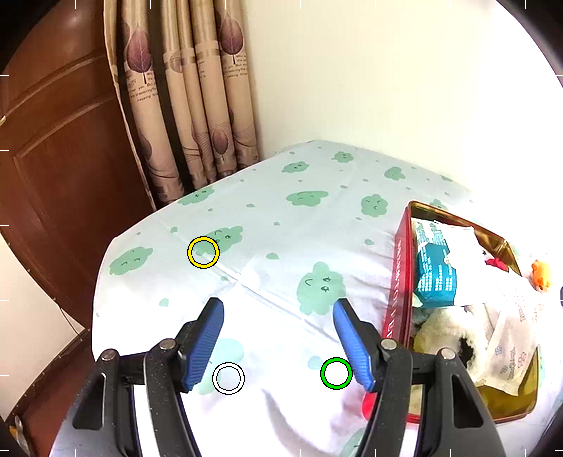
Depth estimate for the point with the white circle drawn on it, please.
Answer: 133 millimetres
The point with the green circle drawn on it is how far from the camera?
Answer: 136 millimetres
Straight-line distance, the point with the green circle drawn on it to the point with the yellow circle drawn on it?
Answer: 184 millimetres
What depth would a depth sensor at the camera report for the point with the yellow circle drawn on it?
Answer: 236 millimetres
